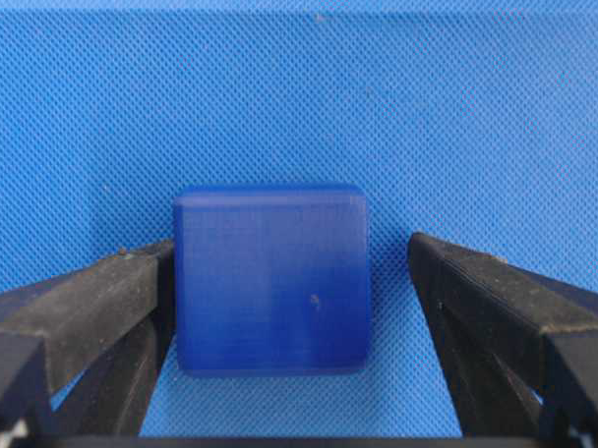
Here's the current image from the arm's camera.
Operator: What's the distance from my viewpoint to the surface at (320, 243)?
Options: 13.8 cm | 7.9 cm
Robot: 13.8 cm
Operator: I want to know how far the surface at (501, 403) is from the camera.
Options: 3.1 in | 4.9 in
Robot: 4.9 in
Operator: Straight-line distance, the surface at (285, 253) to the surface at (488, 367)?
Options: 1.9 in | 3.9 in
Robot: 1.9 in
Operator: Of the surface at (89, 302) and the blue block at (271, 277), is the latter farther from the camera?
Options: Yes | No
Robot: Yes
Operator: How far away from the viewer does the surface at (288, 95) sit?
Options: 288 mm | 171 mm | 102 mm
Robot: 171 mm
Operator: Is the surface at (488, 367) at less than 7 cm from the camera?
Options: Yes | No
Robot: No
